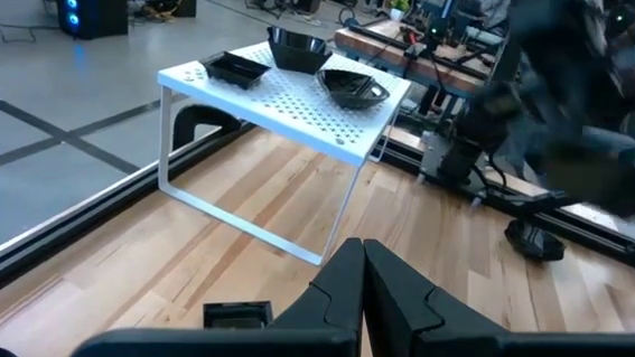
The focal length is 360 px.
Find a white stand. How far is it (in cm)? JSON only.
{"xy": [288, 104], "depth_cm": 39.1}
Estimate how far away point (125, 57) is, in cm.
282.2
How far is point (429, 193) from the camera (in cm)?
64.2
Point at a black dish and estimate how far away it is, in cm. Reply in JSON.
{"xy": [300, 53], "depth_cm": 46.6}
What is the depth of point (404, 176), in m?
0.668
